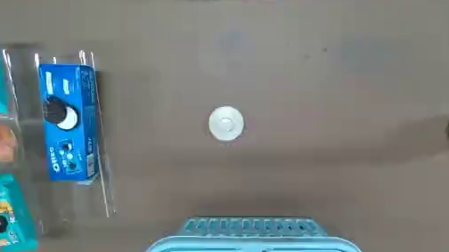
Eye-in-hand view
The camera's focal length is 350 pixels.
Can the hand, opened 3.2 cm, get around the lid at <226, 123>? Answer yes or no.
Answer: no
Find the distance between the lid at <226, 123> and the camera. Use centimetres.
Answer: 59.6
